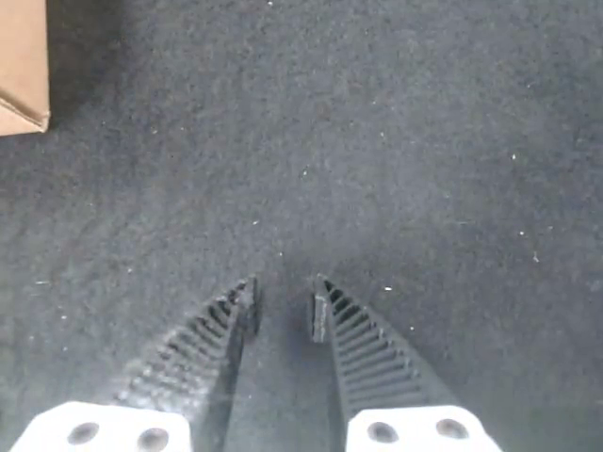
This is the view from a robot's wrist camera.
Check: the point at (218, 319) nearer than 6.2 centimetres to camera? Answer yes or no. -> No
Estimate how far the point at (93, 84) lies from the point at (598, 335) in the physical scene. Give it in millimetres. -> Looks like 192 millimetres.
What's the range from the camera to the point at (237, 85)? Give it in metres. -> 0.153 metres, roughly.
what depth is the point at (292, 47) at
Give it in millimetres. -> Roughly 154 millimetres from the viewpoint.
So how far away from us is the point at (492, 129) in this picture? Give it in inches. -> The depth is 5.9 inches.
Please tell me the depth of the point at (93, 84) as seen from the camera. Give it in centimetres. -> The camera is 15.3 centimetres from the point at (93, 84).
